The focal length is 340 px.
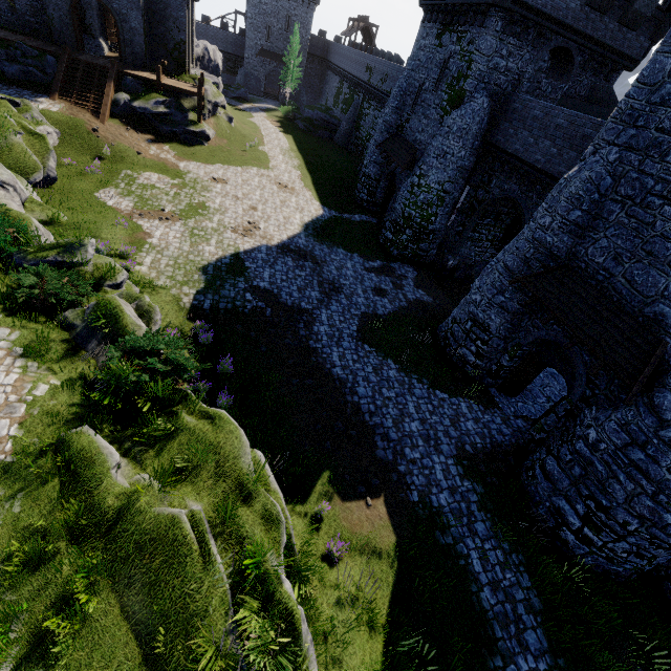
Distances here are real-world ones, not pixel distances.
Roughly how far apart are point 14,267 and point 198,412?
8.00 metres

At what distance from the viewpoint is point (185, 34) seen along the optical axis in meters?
28.8

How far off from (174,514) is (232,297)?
10.8 metres

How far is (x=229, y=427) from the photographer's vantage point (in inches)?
323

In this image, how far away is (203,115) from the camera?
30.7 meters

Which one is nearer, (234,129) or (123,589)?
(123,589)

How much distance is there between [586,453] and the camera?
432 inches

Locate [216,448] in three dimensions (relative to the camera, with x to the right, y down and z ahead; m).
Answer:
(-2.78, 2.63, 7.83)

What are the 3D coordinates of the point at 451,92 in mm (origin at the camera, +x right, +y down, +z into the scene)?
(7106, -14887, 20578)

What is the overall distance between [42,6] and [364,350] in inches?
1456

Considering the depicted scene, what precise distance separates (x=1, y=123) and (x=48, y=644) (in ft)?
76.6

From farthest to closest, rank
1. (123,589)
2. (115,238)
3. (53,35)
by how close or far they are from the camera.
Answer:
(53,35), (115,238), (123,589)

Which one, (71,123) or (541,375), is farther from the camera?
(71,123)

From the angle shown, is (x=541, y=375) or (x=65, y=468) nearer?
(x=65, y=468)

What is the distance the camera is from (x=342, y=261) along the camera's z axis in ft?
71.9

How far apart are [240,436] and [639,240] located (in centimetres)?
1360

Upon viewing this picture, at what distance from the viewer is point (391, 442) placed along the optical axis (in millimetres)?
12500

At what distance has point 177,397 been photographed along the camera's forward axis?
9086 millimetres

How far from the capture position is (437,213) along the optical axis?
23.0 meters

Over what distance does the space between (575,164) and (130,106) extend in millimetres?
29655

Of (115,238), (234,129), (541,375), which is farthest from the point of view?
(234,129)

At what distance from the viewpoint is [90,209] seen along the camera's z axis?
58.2 feet

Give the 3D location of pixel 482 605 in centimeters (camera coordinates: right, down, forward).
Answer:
(413, 756, 940)
